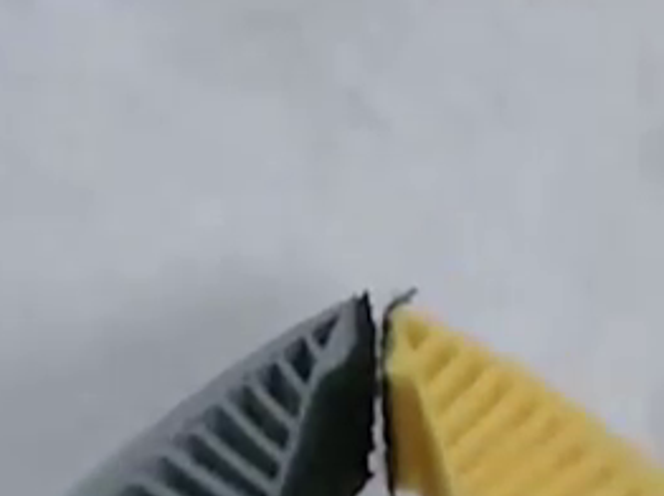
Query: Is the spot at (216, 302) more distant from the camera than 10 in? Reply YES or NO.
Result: NO
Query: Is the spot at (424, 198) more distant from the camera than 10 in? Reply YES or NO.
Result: NO
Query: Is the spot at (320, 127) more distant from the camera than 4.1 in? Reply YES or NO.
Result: YES
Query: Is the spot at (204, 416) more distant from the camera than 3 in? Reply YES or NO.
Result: YES
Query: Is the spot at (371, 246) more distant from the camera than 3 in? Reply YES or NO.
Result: YES
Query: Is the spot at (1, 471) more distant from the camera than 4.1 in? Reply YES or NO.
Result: YES
